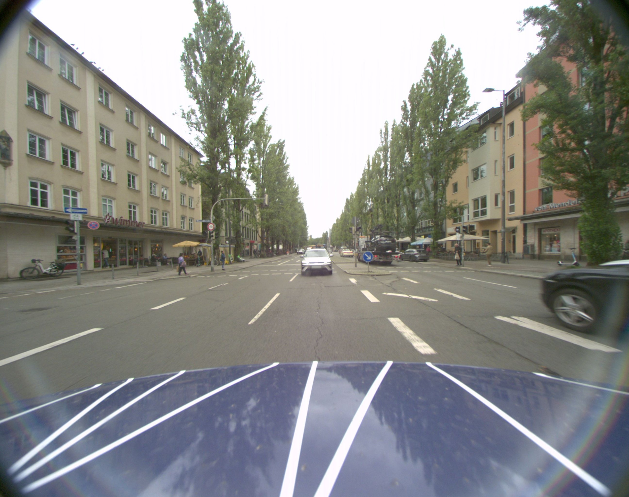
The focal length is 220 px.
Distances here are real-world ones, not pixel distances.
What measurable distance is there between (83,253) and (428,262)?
29.0m

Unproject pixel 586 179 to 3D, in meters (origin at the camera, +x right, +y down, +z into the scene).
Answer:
(14.88, -3.93, 12.13)

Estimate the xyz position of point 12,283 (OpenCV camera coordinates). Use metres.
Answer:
(-17.17, 1.81, 12.48)

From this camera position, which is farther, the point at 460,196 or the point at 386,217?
the point at 386,217

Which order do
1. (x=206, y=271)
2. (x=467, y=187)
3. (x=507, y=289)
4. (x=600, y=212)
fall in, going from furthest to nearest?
1. (x=467, y=187)
2. (x=206, y=271)
3. (x=600, y=212)
4. (x=507, y=289)

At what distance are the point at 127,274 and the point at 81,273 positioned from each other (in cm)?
318

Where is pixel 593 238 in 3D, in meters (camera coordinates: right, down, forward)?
(15.13, -0.65, 12.03)

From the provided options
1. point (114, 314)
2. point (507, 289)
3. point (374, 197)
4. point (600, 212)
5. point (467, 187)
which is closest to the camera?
point (114, 314)

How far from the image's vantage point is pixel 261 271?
16.8 m

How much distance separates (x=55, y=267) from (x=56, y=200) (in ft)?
14.8

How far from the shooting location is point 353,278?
12.2m

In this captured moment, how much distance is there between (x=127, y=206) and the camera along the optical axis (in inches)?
796

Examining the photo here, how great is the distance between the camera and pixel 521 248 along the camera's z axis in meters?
22.8

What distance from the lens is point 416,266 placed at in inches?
712

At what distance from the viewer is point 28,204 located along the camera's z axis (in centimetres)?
1326

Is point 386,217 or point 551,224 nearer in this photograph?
point 551,224

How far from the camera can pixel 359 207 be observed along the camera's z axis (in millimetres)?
68843

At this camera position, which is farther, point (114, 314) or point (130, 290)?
point (130, 290)

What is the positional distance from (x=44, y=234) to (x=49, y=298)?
914cm

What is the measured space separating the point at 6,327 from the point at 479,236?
31.8m

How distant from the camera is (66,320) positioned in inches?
225

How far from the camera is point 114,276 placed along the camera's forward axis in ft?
50.4

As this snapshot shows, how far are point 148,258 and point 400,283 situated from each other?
24.5 meters
